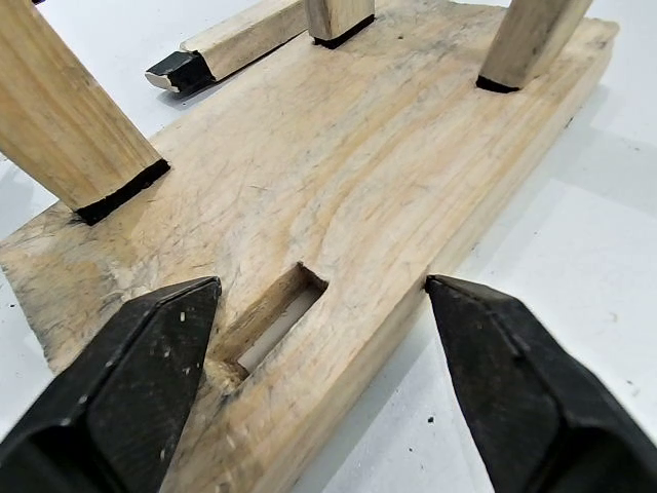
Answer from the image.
the point at (298, 358) camera depth - 3.2in
est. distance the point at (219, 477) to the point at (481, 242) - 4.8in
distance between the point at (11, 50) and the point at (358, 349) - 5.6in
the point at (481, 242) depth - 5.2in
spatial distance the point at (479, 60) to the point at (506, 182) - 2.7in
